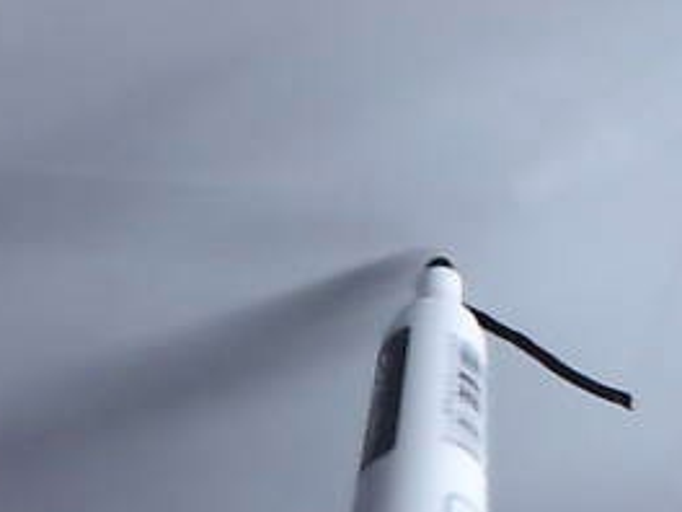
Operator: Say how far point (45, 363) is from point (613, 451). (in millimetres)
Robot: Going straight from point (45, 363) to point (613, 451) covers 121 mm.
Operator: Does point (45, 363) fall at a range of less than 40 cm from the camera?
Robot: yes
